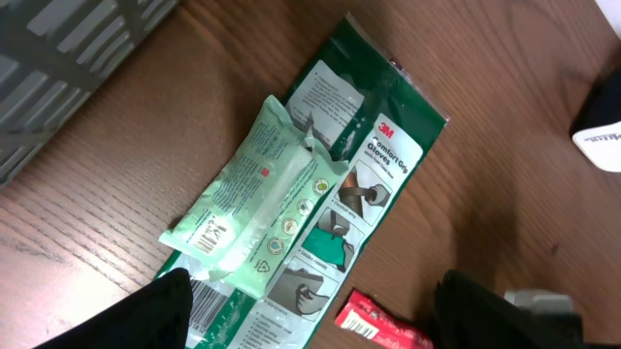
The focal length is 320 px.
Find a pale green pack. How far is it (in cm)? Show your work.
Pixel: (236, 231)
Edge pixels: (208, 270), (312, 135)
Size in the image = √((312 − 208)² + (270 − 135)²) = 170 px
Actual size ≈ 12.2 cm
Depth = focal length × actual size / size in the image = 320 × 12.2 / 170 = 23.0 cm
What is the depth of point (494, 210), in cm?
34.3
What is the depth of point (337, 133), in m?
0.259
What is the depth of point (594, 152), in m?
0.374
